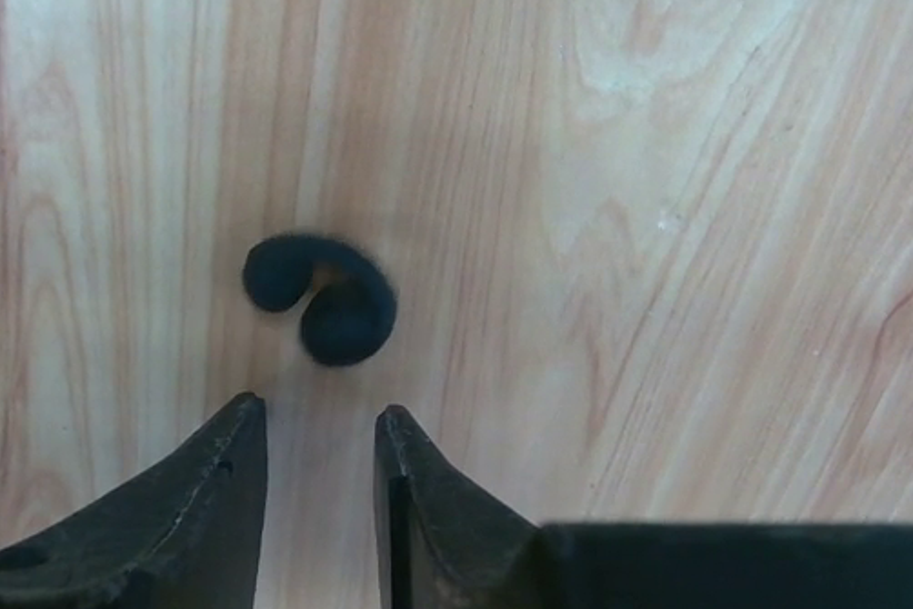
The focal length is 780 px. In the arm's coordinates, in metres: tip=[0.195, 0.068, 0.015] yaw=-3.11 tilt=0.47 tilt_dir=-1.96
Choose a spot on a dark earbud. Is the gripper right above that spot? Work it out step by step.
Dark earbud: pixel (348, 317)
Spot straight below the gripper: (314, 406)
Offset right in the picture: about 0.006 m
Offset up in the picture: about 0.021 m
Picture right, in the arm's axes = (cos(yaw), sin(yaw)) = (cos(-3.11), sin(-3.11)) = (-1.000, -0.032)
Picture up, in the arm's axes = (-sin(yaw), cos(yaw)) = (0.032, -1.000)
Move = offset right * picture right + offset up * picture up = 0.006 * (-1.000, -0.032) + 0.021 * (0.032, -1.000) = (-0.005, -0.021) m
Target = tip + move = (0.195, 0.068) + (-0.005, -0.021) = (0.190, 0.047) m
Distance to move = sqrt((-0.005)^2 + (-0.021)^2) = 0.022 m
Lined up (within 0.02 m)? 0.022 >= 0.02, so no
